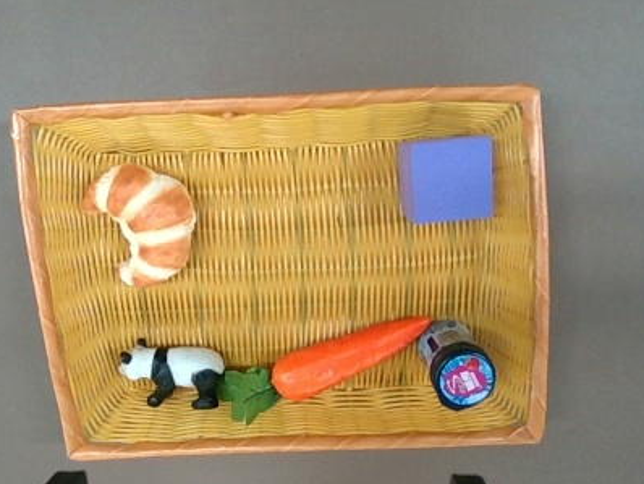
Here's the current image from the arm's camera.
1. Please work out how wide the tray @ [308, 253] is. Report lengths in cm. Number only.
27.8
2. How long is it, the tray @ [308, 253] (cm)? Number only.
39.7
